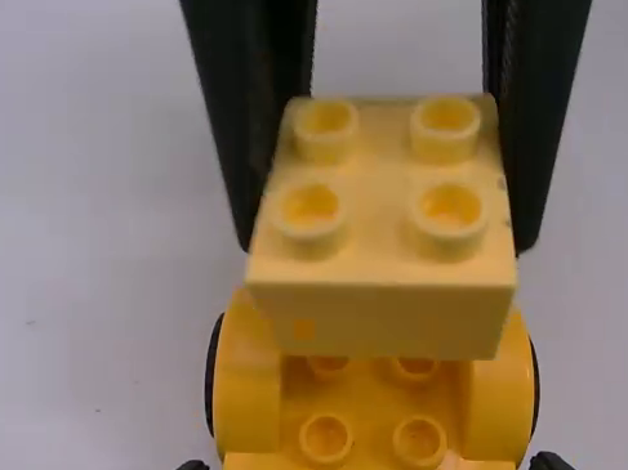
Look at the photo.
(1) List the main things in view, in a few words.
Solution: Black gripper fingers, pale yellow brick, yellow-orange wheeled toy base, pale surface
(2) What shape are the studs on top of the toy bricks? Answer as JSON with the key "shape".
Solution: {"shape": "round"}
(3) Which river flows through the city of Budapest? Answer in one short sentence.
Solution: The Danube flows through Budapest.
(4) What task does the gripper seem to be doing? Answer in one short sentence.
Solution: It seems to be stacking a toy brick onto a wheeled toy base.
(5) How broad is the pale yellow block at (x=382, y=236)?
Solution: About 1.3 inches.
